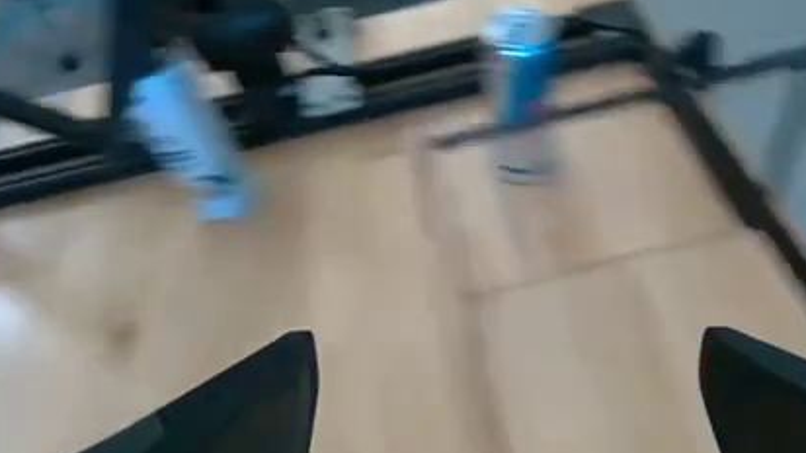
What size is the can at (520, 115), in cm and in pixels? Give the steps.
Physical size ≈ 13.9 cm
Opposite edges: (520, 8), (520, 180)
Apparent size = 180 - 8 = 172 px
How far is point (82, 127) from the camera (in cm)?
60.4
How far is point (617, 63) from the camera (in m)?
0.626
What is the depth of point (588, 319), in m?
0.394
